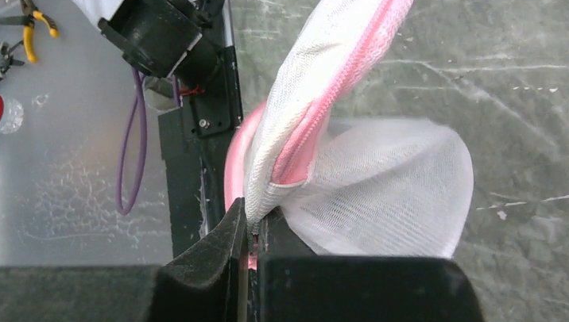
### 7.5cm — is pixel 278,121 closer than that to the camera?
No

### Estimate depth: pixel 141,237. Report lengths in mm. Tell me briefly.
From the lens, pixel 141,237 is about 463mm away.

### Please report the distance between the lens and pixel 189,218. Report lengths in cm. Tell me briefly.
Along the camera's viewing axis, pixel 189,218 is 44.0cm out.

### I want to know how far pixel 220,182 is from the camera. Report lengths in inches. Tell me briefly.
The range from the camera to pixel 220,182 is 17.1in.

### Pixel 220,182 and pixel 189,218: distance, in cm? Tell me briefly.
Pixel 220,182 and pixel 189,218 are 6.4cm apart.

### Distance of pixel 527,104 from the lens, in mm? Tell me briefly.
Measured from the camera, pixel 527,104 is 339mm away.

